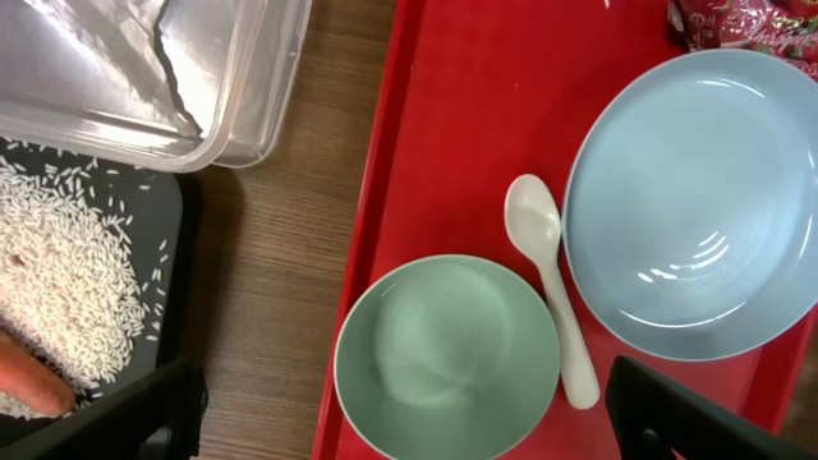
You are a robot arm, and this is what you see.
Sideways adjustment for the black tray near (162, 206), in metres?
0.143 metres left.
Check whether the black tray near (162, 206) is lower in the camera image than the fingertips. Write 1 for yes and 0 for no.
0.
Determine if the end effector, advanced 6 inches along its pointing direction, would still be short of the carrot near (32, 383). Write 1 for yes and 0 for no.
0
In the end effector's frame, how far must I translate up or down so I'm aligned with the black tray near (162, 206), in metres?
0.021 metres down.
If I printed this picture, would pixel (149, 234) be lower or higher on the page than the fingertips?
Higher.
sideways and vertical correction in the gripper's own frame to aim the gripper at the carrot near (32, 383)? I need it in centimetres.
21.1 centimetres left, then 10.6 centimetres down.
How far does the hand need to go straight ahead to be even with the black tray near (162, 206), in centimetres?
15.1 centimetres.
